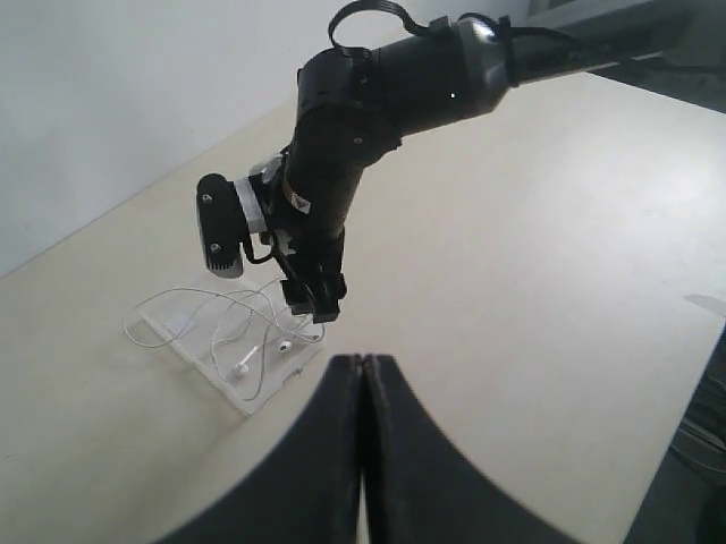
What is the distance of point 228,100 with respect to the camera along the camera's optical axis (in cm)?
83.9

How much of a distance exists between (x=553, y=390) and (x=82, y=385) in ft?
1.55

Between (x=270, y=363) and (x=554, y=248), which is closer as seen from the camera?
(x=270, y=363)

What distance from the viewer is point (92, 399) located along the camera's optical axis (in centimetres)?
56.5

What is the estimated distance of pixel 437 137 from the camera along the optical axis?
0.85 metres

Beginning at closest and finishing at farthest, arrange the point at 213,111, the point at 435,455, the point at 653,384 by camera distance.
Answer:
1. the point at 435,455
2. the point at 653,384
3. the point at 213,111

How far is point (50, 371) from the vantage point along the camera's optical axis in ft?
1.94

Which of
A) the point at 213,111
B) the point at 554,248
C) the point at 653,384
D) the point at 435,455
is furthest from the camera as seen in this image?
the point at 213,111

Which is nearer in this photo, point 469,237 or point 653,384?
point 653,384

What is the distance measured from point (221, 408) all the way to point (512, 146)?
1.790ft

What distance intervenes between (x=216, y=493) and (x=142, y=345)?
0.19 meters

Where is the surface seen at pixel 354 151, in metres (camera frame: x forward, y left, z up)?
(0.367, 0.004, 0.063)

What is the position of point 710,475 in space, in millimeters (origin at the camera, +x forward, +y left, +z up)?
(1153, -716, -468)

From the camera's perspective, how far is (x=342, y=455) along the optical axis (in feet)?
0.26

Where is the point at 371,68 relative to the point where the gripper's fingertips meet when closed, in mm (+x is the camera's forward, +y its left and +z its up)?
(229, -5, 143)

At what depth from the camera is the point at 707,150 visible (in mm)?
793

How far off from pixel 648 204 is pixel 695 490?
752mm

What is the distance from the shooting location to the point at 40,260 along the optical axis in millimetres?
706

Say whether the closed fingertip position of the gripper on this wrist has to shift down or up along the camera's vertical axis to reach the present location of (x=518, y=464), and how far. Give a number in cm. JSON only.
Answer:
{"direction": "down", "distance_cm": 16.1}

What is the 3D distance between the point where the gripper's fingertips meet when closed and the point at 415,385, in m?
0.46

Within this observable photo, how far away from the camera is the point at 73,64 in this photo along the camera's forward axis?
0.64m

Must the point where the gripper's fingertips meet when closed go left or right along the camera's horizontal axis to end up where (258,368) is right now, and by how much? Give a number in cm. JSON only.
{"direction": "left", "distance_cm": 10.8}

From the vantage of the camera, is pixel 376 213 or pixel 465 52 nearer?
pixel 465 52

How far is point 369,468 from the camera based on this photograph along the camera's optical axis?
0.325ft

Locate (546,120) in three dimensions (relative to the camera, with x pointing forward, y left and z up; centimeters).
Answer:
(86.6, -28.6, 19.5)

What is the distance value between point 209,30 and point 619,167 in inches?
23.26

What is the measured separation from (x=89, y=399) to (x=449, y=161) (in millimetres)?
545
